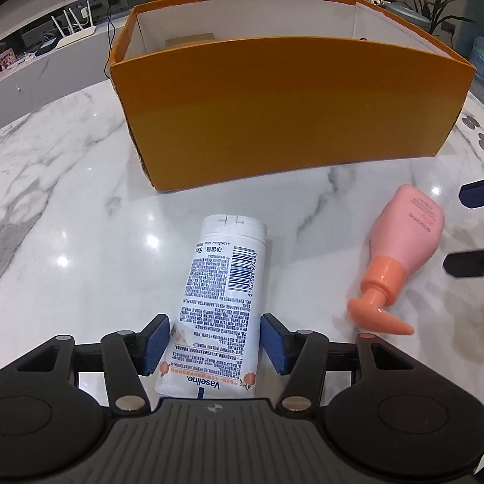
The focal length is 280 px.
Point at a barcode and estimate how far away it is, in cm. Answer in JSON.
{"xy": [241, 276], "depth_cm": 15.0}
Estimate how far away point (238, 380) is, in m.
0.128
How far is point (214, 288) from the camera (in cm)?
14.9
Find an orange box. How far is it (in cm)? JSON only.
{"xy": [273, 86], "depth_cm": 14.6}
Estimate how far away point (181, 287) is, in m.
0.181
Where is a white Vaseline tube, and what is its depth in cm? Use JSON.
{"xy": [209, 358], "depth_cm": 13.3}
